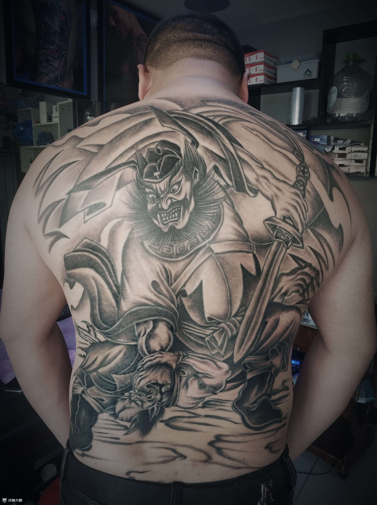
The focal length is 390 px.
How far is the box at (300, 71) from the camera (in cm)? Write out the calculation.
Opposite edges: (276, 72), (318, 67)
Actual size ≈ 22.8 cm
Apparent size = sqrt((318 - 276)^2 + (72 - 67)^2) = 42 px
Distance = focal length * actual size / apparent size = 390 * 22.8 / 42 = 211.7 cm
